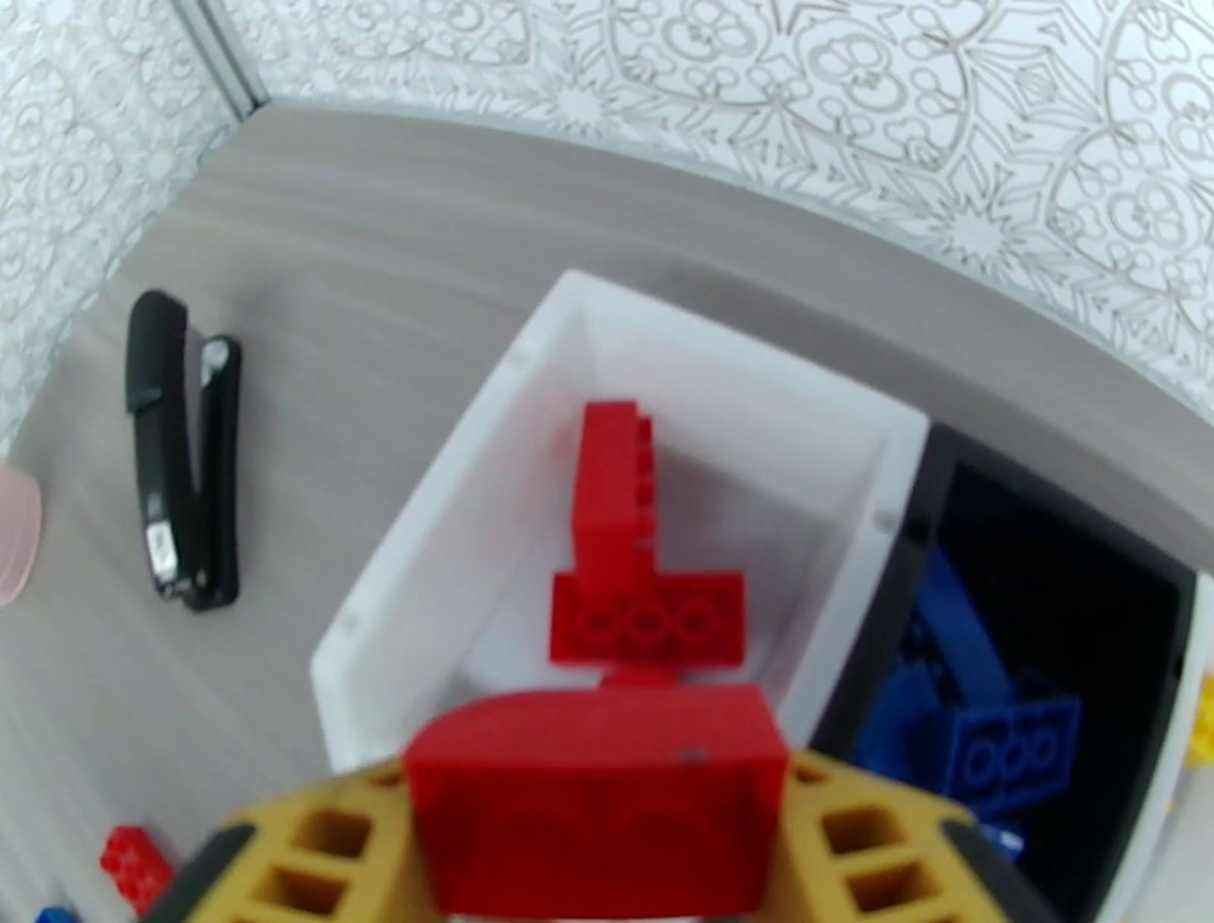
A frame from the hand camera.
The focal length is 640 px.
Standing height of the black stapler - 7 centimetres
